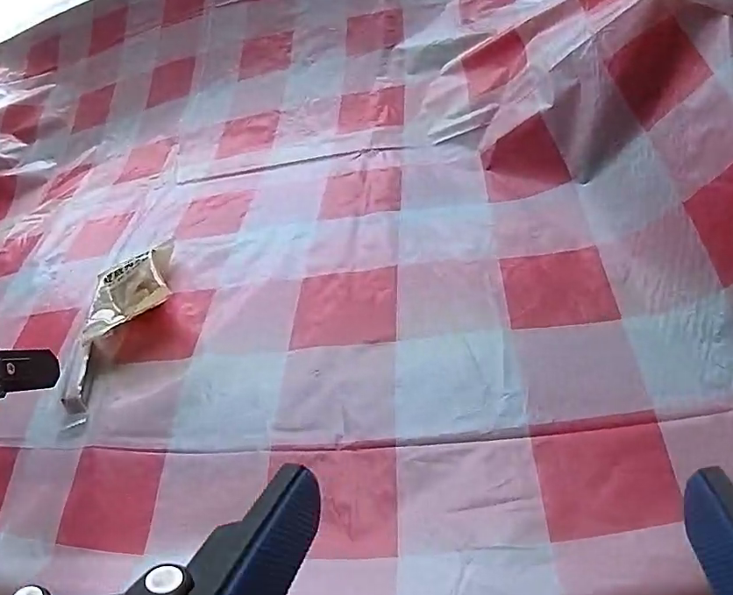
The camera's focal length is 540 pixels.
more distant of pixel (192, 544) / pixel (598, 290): Pixel (598, 290)
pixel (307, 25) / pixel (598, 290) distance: 41.3 centimeters
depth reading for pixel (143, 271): 31.6 centimeters
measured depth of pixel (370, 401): 24.1 centimeters
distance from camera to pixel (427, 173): 37.0 centimeters
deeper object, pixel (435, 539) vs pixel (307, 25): Pixel (307, 25)
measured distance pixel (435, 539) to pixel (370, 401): 7.3 centimeters
